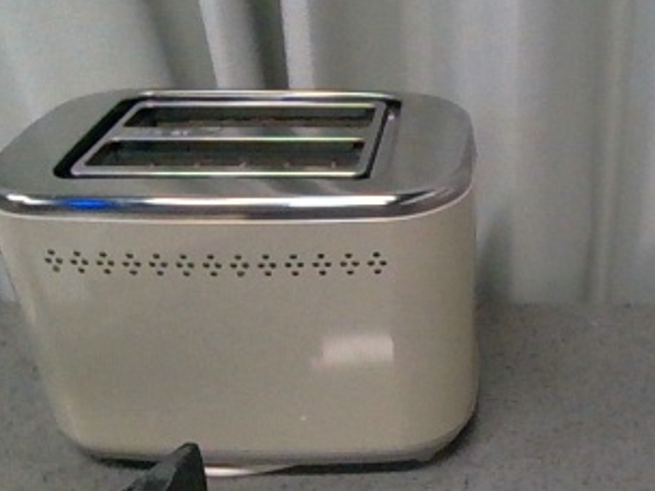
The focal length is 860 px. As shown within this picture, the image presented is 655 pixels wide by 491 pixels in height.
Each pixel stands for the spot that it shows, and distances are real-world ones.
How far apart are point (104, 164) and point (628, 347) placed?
365mm

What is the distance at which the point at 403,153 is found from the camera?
45.2cm

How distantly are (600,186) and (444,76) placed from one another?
148 millimetres

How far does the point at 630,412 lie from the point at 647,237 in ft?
0.57

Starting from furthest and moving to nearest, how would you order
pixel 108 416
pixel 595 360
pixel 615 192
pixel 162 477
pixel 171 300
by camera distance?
pixel 615 192
pixel 595 360
pixel 108 416
pixel 171 300
pixel 162 477

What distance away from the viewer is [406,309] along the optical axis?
0.44 meters

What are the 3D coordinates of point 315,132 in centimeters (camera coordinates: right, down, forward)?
(-0.5, -6.2, 48.0)

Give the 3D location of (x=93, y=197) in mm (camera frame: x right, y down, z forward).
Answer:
(-109, -23, 431)

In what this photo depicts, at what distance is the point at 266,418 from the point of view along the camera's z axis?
480 millimetres

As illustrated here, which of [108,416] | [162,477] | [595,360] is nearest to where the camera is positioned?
[162,477]

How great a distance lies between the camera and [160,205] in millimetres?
423

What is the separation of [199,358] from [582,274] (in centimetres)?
34.7

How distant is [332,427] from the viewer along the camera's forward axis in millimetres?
478

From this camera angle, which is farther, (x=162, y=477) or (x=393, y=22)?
(x=393, y=22)

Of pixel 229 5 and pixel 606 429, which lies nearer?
pixel 606 429

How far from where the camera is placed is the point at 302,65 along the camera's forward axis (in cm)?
59.9

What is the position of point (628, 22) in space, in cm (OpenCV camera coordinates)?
(21.0, -15.7, 58.0)

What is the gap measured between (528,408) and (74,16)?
1.270ft

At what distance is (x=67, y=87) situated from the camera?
24.26 inches

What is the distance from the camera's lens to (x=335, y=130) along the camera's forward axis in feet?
1.58

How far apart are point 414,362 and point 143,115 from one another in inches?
8.63

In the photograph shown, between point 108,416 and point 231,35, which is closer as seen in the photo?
point 108,416

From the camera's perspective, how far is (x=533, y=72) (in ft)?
1.90
